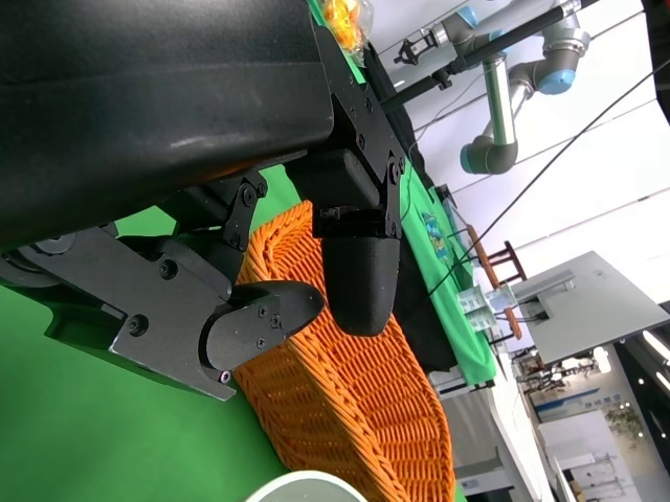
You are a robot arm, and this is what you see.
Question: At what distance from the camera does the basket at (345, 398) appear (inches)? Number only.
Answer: 10.4

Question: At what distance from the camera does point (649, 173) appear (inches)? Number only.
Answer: 71.0

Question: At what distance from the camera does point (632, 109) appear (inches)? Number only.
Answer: 67.2

